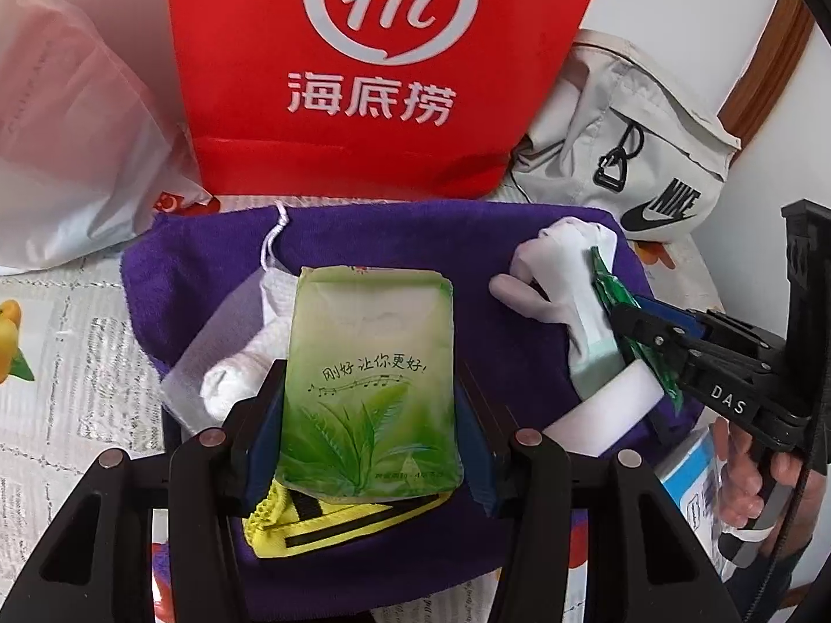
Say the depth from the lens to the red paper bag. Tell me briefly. That's 15.1 cm.
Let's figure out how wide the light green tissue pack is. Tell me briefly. 5.1 cm
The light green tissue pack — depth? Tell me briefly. 9.9 cm from the camera.
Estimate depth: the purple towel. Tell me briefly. Somewhere near 17.0 cm.
